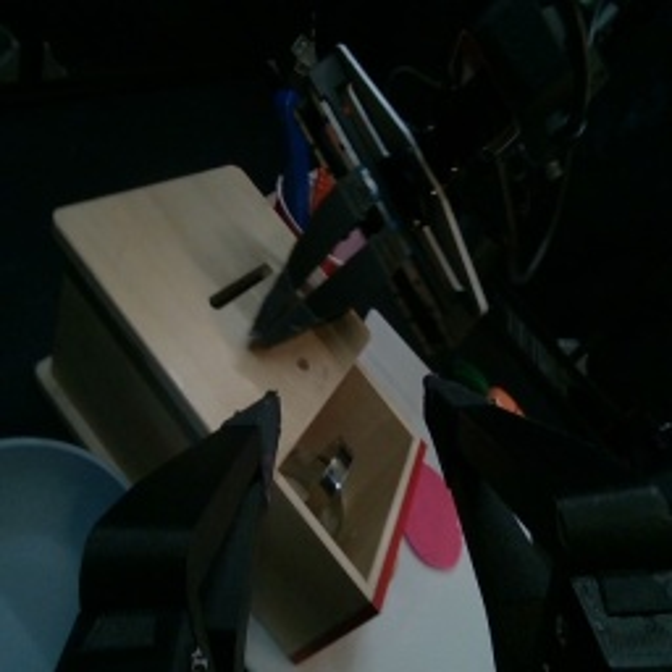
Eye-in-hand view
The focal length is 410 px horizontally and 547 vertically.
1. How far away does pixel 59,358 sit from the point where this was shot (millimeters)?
275 millimeters or so.
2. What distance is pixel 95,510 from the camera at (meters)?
Around 0.243 meters.
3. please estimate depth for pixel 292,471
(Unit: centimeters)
31.5 centimeters, roughly.
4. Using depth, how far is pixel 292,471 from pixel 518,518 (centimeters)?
My estimate is 24.4 centimeters.
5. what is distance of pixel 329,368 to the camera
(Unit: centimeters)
Close to 28.5 centimeters.
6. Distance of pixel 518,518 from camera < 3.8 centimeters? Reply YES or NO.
NO.
